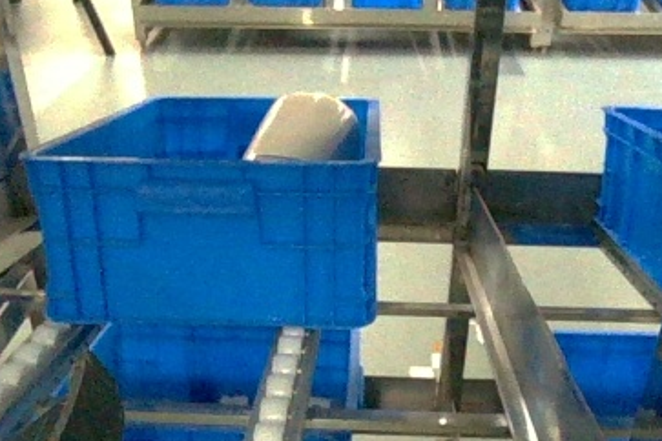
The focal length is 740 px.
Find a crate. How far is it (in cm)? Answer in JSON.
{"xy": [166, 228], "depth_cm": 65.5}
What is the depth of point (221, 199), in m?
0.641
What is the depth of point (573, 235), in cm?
105.2
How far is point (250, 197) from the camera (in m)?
0.641
